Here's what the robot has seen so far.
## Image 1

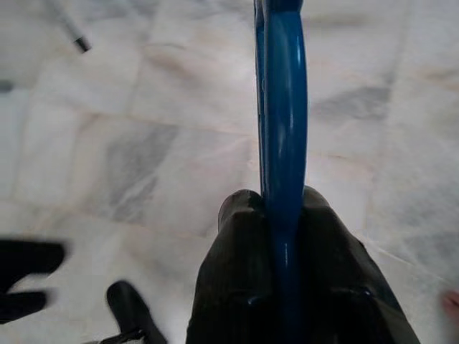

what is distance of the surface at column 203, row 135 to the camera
67.6 cm
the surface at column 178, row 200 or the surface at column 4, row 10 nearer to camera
the surface at column 178, row 200
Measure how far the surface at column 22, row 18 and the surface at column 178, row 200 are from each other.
72.9 cm
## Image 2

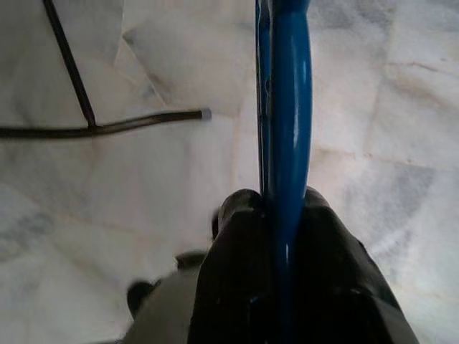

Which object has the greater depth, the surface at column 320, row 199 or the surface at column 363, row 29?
the surface at column 363, row 29
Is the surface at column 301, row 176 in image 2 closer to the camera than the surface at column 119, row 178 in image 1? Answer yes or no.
yes
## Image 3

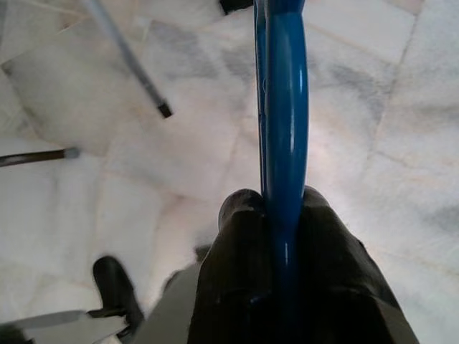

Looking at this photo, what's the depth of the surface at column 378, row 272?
6.1 cm
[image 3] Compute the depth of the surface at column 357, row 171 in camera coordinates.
62.4 cm
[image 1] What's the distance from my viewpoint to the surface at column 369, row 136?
63.2 cm
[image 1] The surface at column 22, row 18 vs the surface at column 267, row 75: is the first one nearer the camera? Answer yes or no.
no
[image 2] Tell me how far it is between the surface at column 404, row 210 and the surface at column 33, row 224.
81.5 cm
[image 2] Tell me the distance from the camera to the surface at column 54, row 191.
66.6 cm
